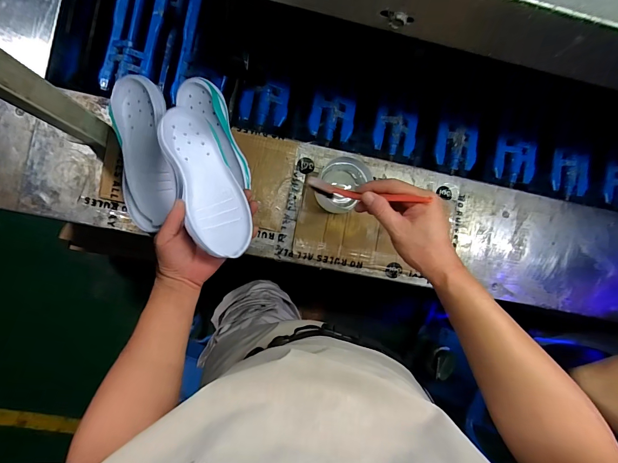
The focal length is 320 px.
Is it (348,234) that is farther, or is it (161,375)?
(348,234)

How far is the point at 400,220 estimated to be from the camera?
360 mm

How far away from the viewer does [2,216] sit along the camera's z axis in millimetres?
1148

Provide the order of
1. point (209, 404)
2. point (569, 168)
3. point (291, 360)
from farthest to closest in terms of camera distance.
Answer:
point (569, 168)
point (291, 360)
point (209, 404)

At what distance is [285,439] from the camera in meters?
0.252

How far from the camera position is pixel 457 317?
34.9 cm

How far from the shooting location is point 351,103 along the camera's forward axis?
66.2cm

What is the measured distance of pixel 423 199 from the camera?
0.351 m

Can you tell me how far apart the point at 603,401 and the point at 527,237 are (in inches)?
11.91

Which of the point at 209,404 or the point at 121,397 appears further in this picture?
the point at 121,397

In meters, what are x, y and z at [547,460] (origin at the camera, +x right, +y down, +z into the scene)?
(0.221, 0.212, 0.295)

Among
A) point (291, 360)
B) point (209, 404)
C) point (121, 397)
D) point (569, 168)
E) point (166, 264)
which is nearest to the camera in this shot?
point (209, 404)

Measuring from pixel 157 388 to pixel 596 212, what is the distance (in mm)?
881

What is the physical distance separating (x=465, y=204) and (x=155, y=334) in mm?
601

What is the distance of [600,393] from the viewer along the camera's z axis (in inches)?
20.08

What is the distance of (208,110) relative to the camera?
1.773 feet

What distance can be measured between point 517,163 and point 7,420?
177.3cm

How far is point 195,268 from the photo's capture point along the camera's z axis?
0.457 m

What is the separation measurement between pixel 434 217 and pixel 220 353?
1.348ft

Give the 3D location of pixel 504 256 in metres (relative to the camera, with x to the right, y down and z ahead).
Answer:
(0.404, 0.051, 0.659)

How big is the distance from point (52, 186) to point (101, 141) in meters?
0.128

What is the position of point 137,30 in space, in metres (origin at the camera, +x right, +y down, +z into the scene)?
(-0.342, -0.401, 0.635)

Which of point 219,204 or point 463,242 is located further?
point 463,242
